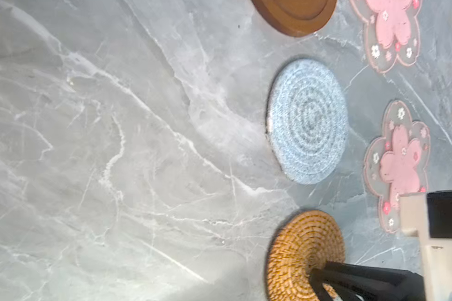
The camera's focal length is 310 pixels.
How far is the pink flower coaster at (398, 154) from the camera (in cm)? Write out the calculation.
Real size ~ 15.8 cm
Opposite edges: (391, 232), (400, 101)
Apparent size = sqrt((400 - 391)**2 + (232 - 101)**2) = 131 px
Depth = focal length * real size / apparent size = 310 * 15.8 / 131 = 37.4 cm
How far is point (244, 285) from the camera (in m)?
0.268
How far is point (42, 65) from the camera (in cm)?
17.5
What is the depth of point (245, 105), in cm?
25.6
